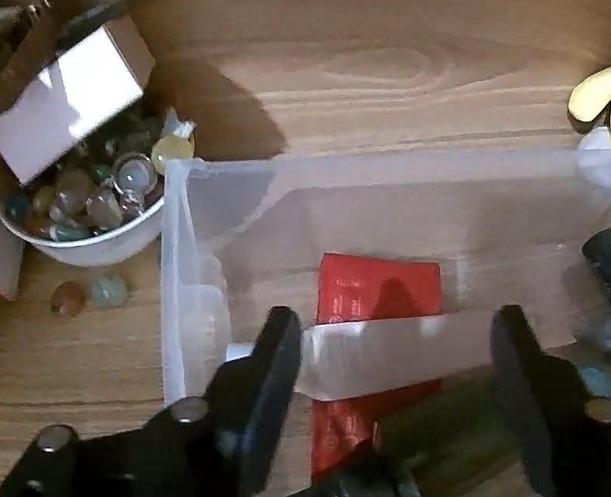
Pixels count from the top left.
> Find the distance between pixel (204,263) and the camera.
22 centimeters
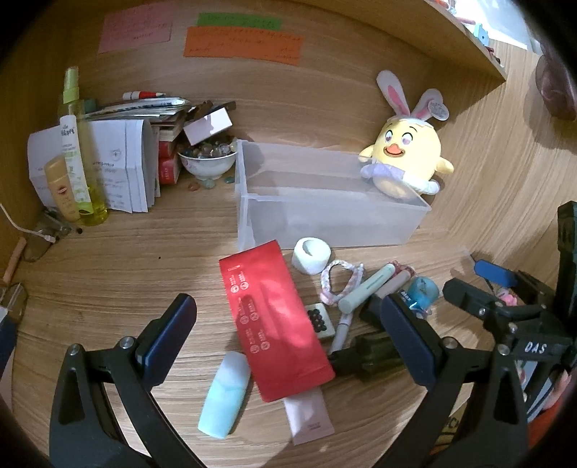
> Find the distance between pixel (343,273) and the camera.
25 centimeters
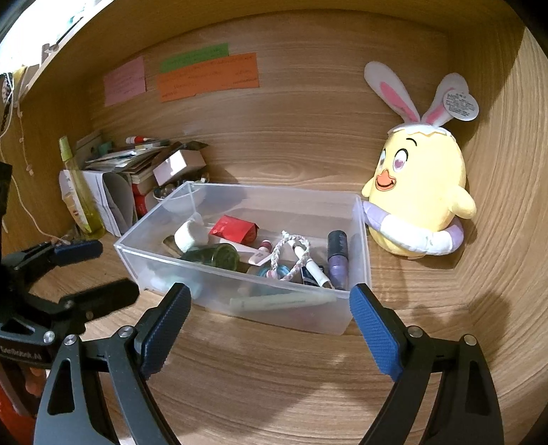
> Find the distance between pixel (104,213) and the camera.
31 centimeters
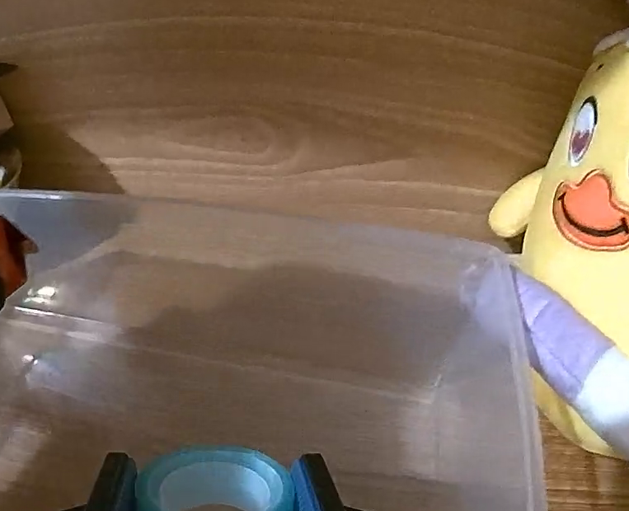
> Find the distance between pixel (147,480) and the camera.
10 centimeters
